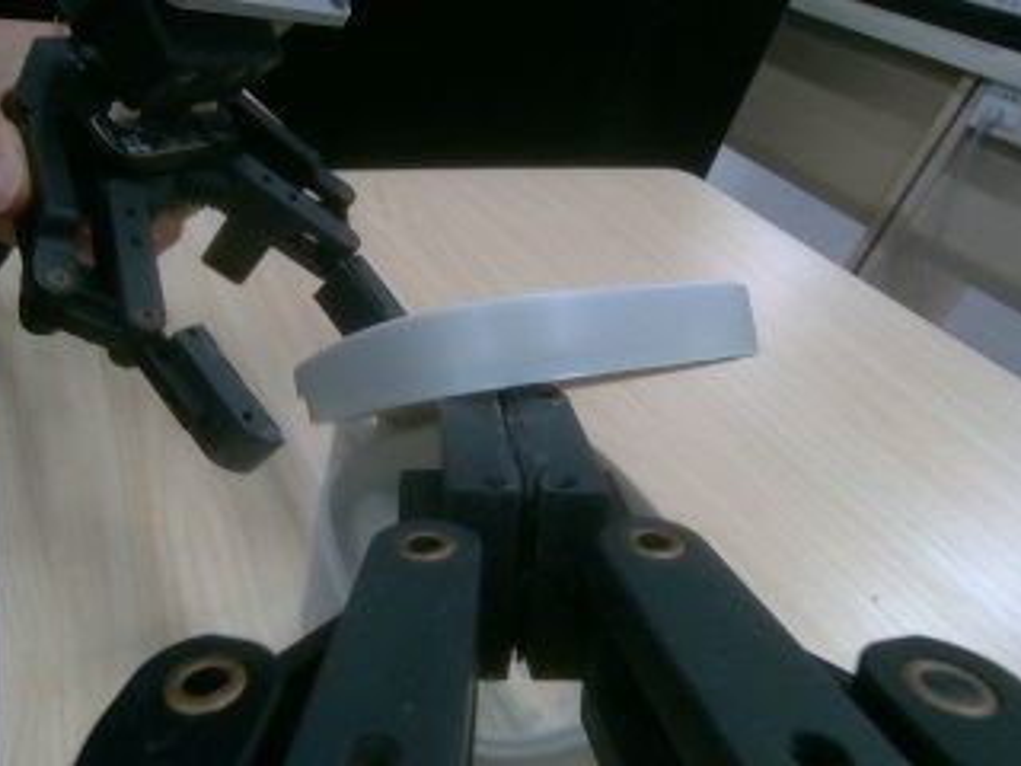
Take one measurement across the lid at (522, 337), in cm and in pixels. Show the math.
Physical size ≈ 1.2 cm
Edge pixels: (516, 298), (530, 383)
Apparent size = √((530 − 516)² + (383 − 298)²) = 86 px
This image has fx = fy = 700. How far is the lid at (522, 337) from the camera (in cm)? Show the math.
Distance from the camera = focal length × physical size / apparent size = 700 × 1.2 / 86 = 9.8 cm
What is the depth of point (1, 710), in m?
0.192
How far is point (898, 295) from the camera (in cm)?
135.7
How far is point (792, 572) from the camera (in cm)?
28.8
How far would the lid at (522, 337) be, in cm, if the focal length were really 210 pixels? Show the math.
Distance from the camera = focal length × physical size / apparent size = 210 × 1.2 / 86 = 2.9 cm
